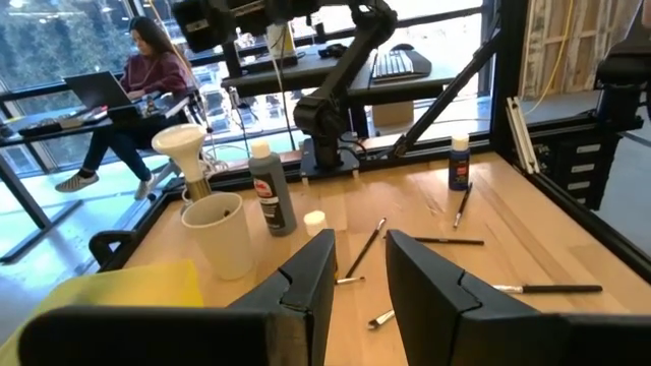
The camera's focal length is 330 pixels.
What's the camera's distance to pixel (57, 188)? About 226 centimeters.
Estimate depth: pixel (150, 128). About 219 centimeters.
Is pixel (424, 193) in excess of 40 centimeters from the lens? (yes/no) Yes.
Let me know the depth of pixel (520, 220). About 50 centimeters.
Depth estimate for pixel (153, 181), please. About 264 centimeters.
Hey, which is nearer the camera, pixel (437, 86) or pixel (455, 318)? Pixel (455, 318).
Give an estimate of the distance between pixel (153, 181) and pixel (437, 86). About 241 centimeters.
Let me check the distance from pixel (150, 128) to pixel (520, 220). About 230 centimeters.
